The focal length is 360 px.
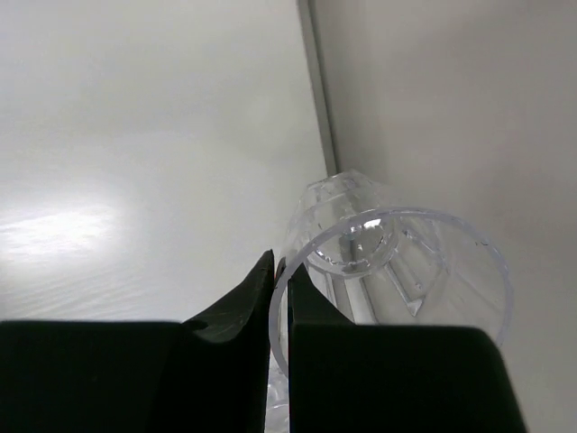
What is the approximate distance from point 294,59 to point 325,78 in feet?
0.11

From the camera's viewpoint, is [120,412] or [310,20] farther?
[310,20]

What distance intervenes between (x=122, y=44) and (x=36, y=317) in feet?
0.77

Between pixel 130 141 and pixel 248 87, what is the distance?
10.9cm

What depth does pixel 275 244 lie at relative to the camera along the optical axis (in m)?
0.33

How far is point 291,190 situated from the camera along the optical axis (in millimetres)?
324

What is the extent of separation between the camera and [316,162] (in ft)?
1.07

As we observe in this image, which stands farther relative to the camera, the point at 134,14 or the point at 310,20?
the point at 310,20

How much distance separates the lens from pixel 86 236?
0.29 meters

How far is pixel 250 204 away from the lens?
0.32m

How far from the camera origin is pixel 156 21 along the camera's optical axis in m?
0.28

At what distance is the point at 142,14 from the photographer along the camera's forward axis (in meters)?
0.28

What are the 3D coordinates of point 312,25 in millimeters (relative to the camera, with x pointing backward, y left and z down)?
(-311, -14, -166)

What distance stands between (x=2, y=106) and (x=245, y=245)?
0.712ft

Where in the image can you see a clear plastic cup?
[406, 262]

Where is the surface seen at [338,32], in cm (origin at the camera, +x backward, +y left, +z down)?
(-29.1, -3.5, -15.0)

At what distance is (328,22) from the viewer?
0.985 ft
